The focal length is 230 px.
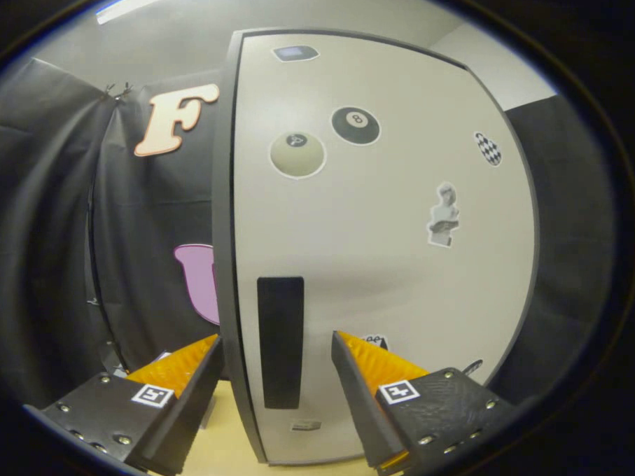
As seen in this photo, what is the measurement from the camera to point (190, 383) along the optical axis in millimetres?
70

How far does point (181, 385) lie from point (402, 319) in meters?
0.17

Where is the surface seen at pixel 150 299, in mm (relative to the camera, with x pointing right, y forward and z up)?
(-505, 543, -216)

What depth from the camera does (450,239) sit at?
0.19 meters

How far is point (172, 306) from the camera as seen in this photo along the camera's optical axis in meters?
0.56

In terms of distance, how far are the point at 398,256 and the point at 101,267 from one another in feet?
2.74

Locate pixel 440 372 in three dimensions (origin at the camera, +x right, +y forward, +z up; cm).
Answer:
(5.9, 7.5, -6.7)

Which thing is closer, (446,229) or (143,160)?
(446,229)

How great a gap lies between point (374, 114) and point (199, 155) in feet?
1.79

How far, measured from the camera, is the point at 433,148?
190 millimetres

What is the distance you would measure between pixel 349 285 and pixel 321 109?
171 mm

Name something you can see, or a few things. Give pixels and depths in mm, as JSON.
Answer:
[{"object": "cabinet", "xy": [388, 265], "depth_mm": 176}]

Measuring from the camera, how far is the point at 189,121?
0.53 meters

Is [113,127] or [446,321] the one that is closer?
[446,321]

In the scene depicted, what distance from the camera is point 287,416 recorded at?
157 millimetres

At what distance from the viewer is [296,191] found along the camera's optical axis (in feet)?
0.55

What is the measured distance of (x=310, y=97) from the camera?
0.567 feet

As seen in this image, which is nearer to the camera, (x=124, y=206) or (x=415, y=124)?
(x=415, y=124)
